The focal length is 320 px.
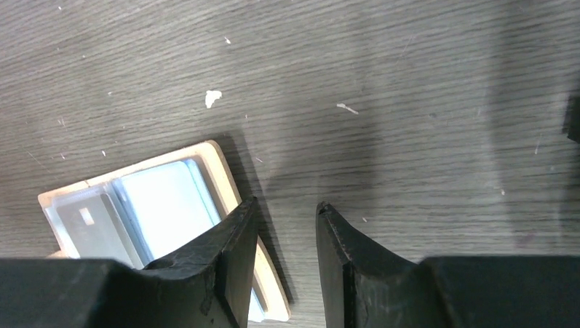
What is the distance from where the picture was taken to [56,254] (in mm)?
222

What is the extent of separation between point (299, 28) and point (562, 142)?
0.353ft

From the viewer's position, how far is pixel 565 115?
0.11 meters

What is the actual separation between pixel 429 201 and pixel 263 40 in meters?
0.10

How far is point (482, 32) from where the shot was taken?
111 millimetres

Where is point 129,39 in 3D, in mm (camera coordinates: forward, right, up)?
(157, -80, 62)

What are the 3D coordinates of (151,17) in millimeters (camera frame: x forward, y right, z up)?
(150, -65, 70)

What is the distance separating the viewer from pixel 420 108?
0.406 feet

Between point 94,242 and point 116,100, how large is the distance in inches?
3.51

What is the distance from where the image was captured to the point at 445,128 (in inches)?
4.84

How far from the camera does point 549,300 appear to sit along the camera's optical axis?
3.1 centimetres

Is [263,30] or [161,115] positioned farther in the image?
[161,115]

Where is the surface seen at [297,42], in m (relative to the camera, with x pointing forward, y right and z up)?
(0.132, 0.003, 0.051)

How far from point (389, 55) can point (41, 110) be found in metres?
0.20

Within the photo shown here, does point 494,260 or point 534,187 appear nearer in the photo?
point 494,260

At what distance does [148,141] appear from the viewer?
170 mm

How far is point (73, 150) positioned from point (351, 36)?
0.572ft

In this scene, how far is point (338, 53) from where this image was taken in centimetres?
12.8

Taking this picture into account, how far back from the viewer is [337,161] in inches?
5.53

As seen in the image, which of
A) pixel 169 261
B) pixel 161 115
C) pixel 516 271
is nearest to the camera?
pixel 516 271

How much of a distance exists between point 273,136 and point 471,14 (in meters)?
0.09

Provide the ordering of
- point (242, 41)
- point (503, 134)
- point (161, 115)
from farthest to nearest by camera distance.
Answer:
1. point (161, 115)
2. point (242, 41)
3. point (503, 134)

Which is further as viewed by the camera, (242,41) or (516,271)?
(242,41)
